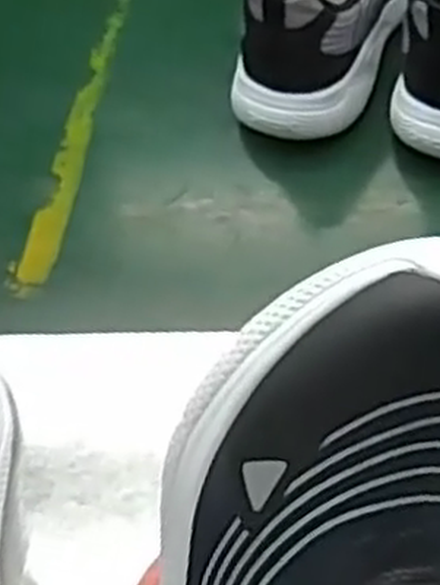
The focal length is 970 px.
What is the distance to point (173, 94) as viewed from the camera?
1.986ft

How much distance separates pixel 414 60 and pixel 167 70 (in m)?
0.18

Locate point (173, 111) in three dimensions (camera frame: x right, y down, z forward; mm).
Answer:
(-28, -110, 595)

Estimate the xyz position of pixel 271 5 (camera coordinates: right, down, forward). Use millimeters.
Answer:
(26, -150, 501)

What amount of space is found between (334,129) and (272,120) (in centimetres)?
3.5

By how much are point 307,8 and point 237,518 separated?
0.33m

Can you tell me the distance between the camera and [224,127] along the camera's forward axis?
58.2 cm

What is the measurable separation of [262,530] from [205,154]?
0.36 metres

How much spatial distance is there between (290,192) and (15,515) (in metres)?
0.23

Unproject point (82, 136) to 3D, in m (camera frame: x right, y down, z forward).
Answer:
(-0.081, -0.094, 0.592)

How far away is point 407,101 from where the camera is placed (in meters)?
0.52

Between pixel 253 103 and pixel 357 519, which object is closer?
pixel 357 519

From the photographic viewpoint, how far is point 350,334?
0.23 metres

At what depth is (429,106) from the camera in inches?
19.96

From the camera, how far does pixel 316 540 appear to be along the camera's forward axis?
0.23 metres

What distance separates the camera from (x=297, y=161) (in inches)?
22.34

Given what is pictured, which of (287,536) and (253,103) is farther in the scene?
(253,103)

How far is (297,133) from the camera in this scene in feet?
1.77

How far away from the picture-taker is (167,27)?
63.2cm

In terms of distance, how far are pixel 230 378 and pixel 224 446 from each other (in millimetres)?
17
